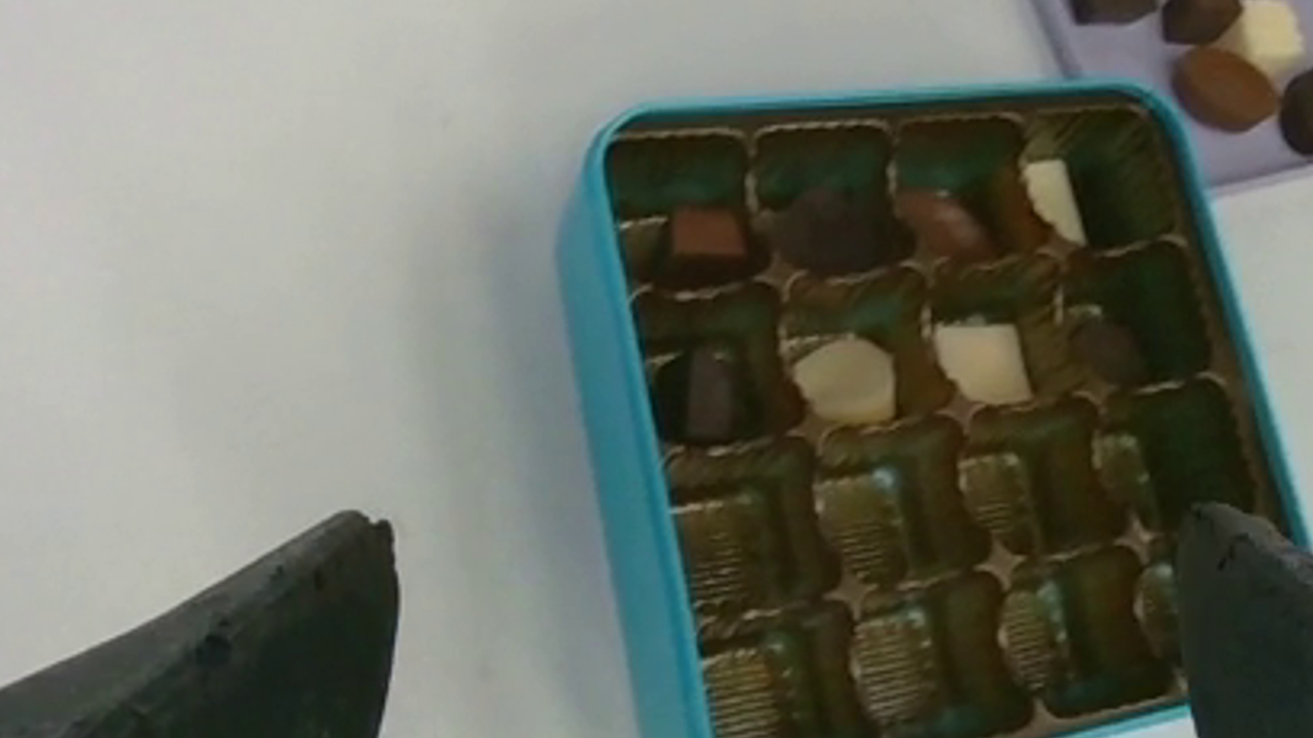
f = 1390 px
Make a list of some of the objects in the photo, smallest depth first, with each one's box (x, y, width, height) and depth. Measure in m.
1. chocolate piece: [652, 347, 99, 99]; 0.374 m
2. chocolate piece: [655, 205, 99, 81]; 0.378 m
3. chocolate piece: [770, 186, 126, 90]; 0.392 m
4. chocolate piece: [892, 189, 103, 74]; 0.413 m
5. chocolate piece: [1069, 318, 80, 70]; 0.423 m
6. chocolate piece: [1172, 45, 109, 87]; 0.476 m

